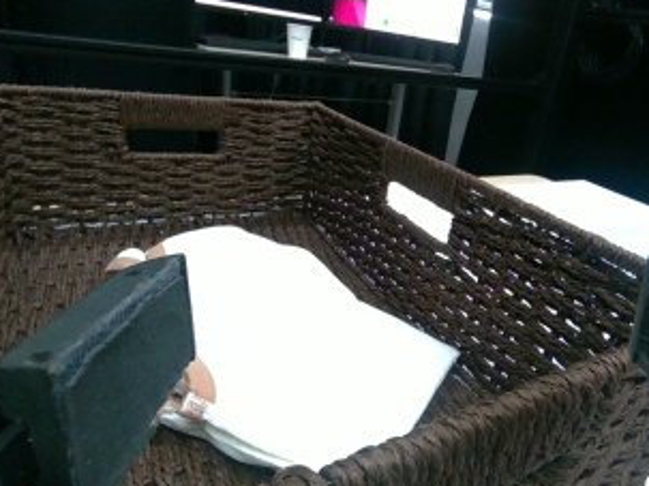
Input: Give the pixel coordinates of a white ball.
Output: There isn't a white ball in this view.
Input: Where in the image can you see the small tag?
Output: [198, 405]
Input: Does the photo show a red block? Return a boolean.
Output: false
